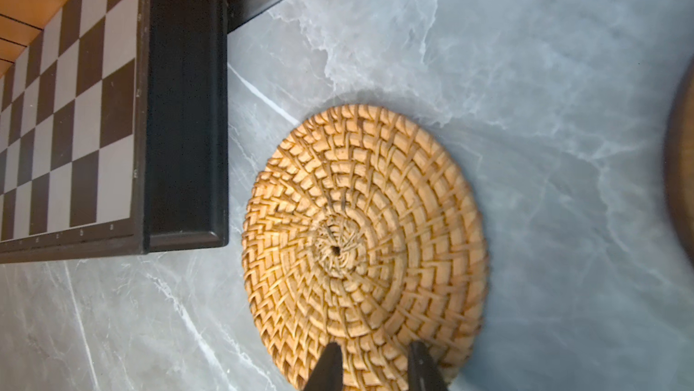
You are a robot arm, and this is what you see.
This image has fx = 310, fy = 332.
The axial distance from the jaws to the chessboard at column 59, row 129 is 124 mm.
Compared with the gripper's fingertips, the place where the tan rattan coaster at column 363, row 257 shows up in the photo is higher.
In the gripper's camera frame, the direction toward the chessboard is up.
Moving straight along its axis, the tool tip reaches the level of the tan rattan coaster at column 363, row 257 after 27 mm.
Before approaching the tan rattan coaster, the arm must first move 3 mm to the left and 14 mm up.
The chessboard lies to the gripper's left.
